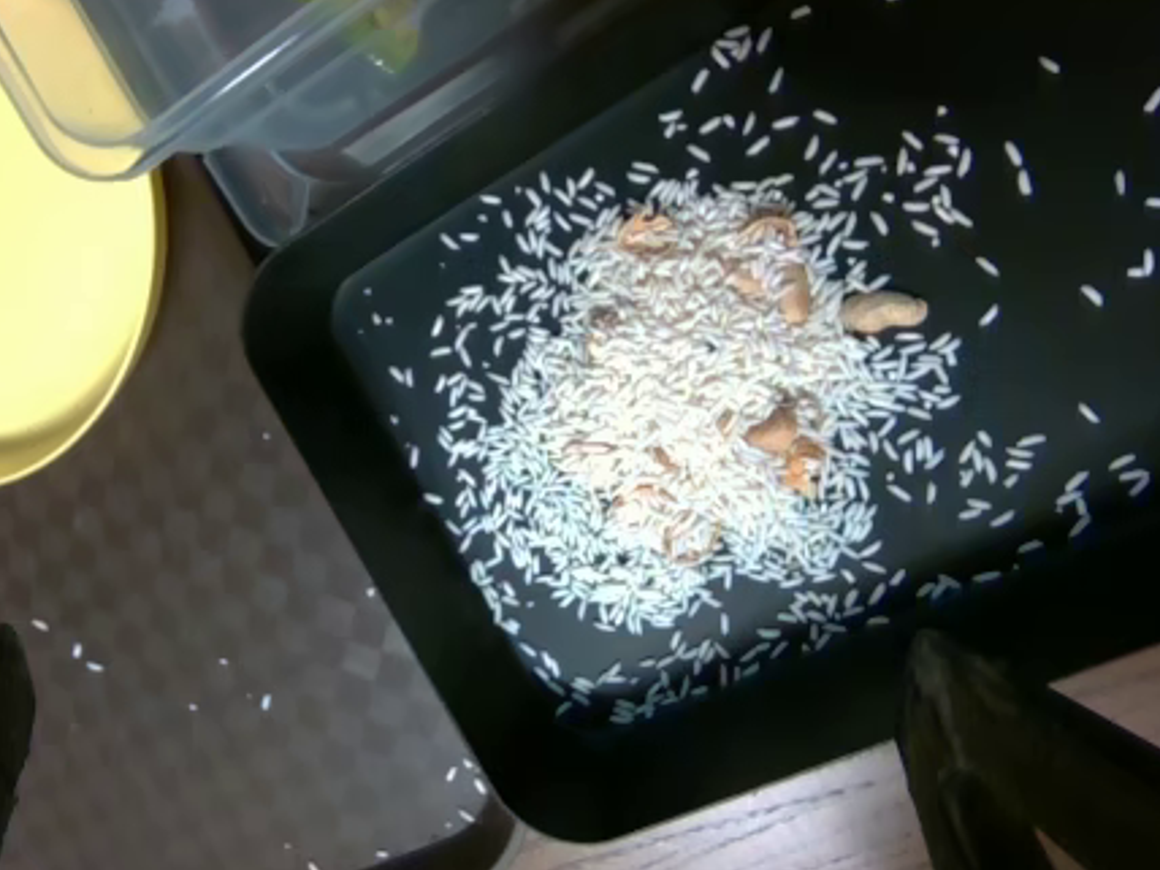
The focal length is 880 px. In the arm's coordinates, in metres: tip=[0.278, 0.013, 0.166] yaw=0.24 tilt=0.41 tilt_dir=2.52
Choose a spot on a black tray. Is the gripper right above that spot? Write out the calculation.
Black tray: at (1150, 20)
Spot straight below the gripper: (612, 434)
Offset right in the picture ≈ 0.127 m
Offset up in the picture ≈ 0.109 m
Picture right, in the arm's axes = (cos(yaw), sin(yaw)) = (cos(0.24), sin(0.24)) = (0.971, 0.238)
Picture up, in the arm's axes = (-sin(yaw), cos(yaw)) = (-0.238, 0.971)
Move = offset right × picture right + offset up × picture up = 0.127 × (0.971, 0.238) + 0.109 × (-0.238, 0.971) = (0.097, 0.136) m
New position = tip + move = (0.278, 0.013) + (0.097, 0.136) = (0.375, 0.149) m
Distance to move = √(0.097² + 0.136²) = 0.167 m
Lined up (within 0.02 m)? 0.167 ≥ 0.02, so no
